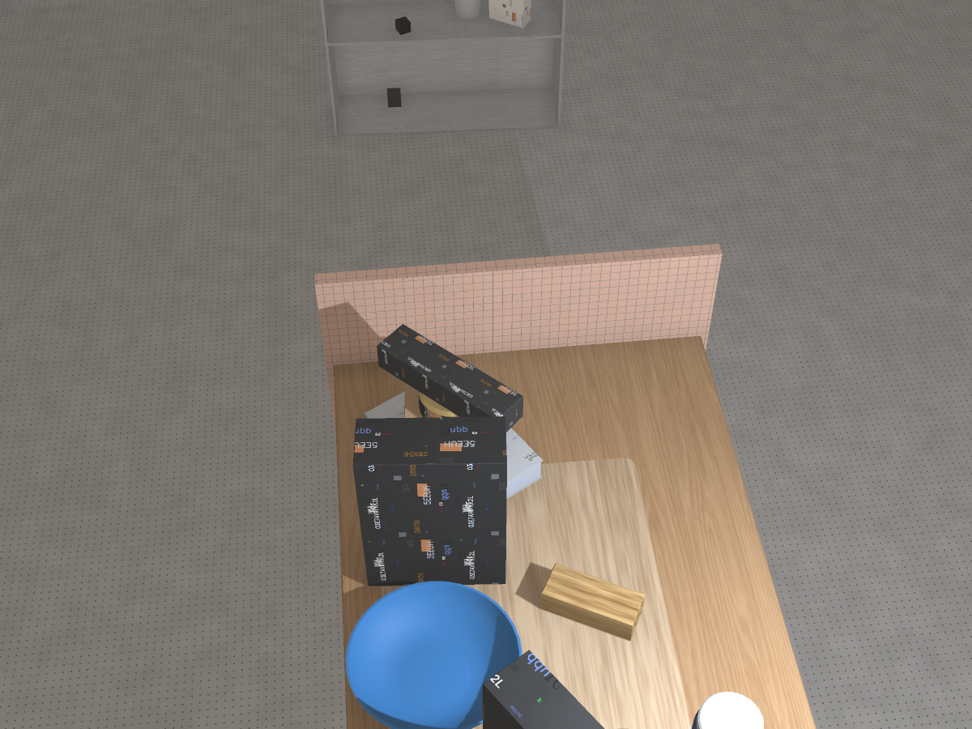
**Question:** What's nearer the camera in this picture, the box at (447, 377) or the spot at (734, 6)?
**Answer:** the box at (447, 377)

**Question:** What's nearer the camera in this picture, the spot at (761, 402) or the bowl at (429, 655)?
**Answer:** the bowl at (429, 655)

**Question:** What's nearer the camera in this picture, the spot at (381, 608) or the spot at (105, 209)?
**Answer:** the spot at (381, 608)

